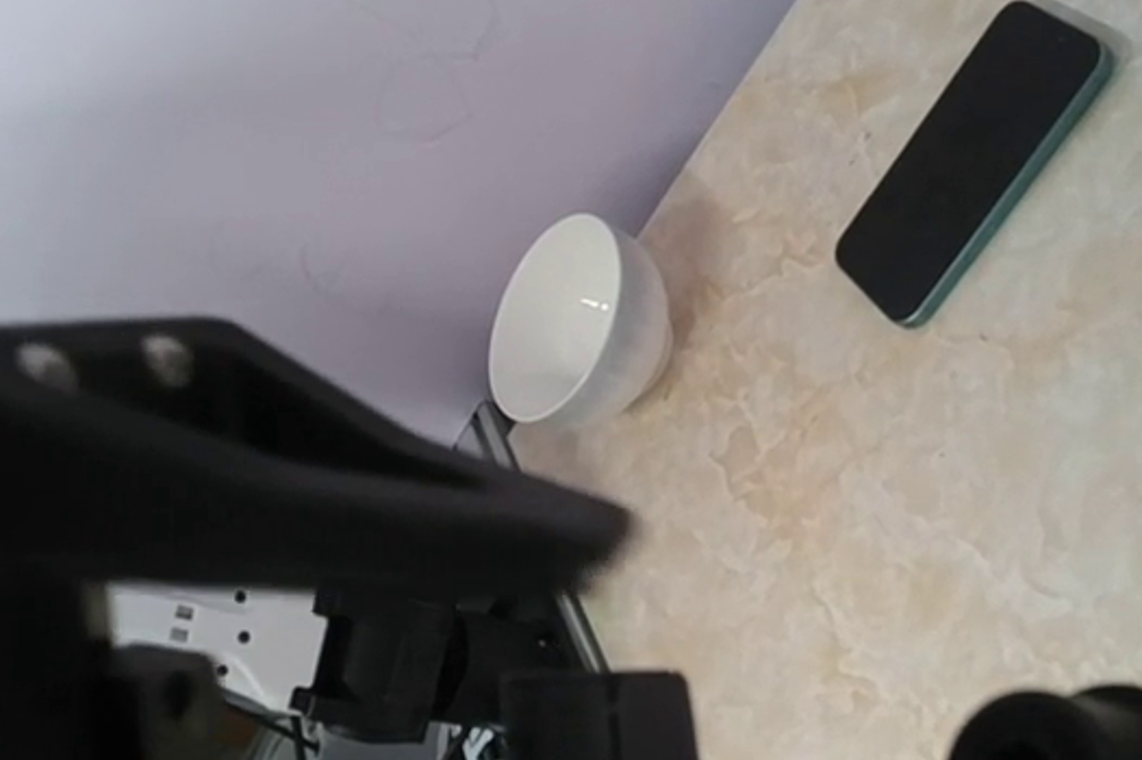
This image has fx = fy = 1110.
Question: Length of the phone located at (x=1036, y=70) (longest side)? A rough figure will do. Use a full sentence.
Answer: At its longest, the phone located at (x=1036, y=70) measures roughly 145 mm.

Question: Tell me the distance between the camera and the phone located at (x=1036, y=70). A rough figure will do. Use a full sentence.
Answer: The z-distance from the camera to the phone located at (x=1036, y=70) is 429 mm.

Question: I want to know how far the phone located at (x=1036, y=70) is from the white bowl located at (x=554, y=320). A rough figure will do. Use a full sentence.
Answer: The actual distance between the phone located at (x=1036, y=70) and the white bowl located at (x=554, y=320) is close to 299 mm.

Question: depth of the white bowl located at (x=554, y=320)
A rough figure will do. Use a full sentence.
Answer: The white bowl located at (x=554, y=320) has a depth from the camera of 631 mm.

